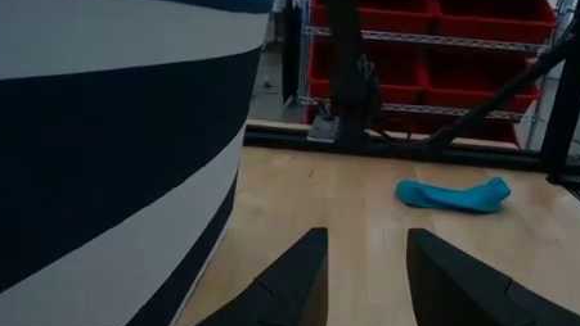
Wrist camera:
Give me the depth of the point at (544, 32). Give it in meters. around 0.971 meters
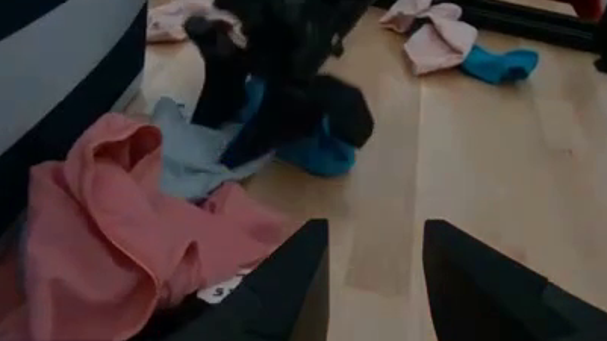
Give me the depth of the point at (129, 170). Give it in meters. around 0.292 meters
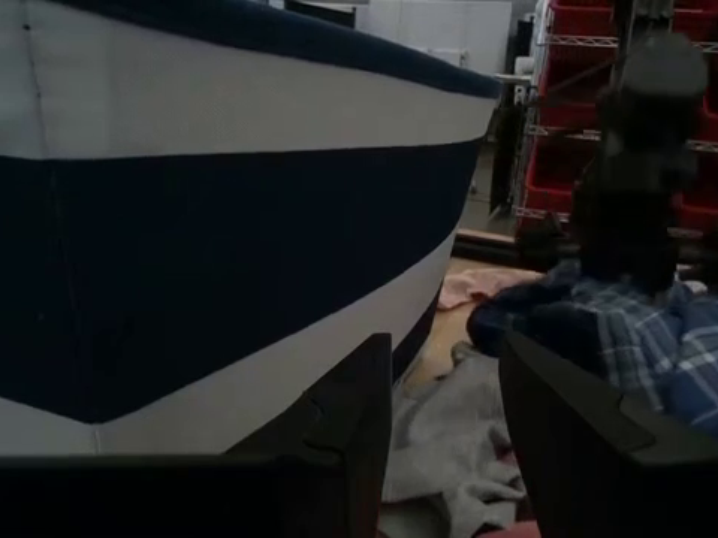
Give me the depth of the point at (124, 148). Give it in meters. around 0.099 meters
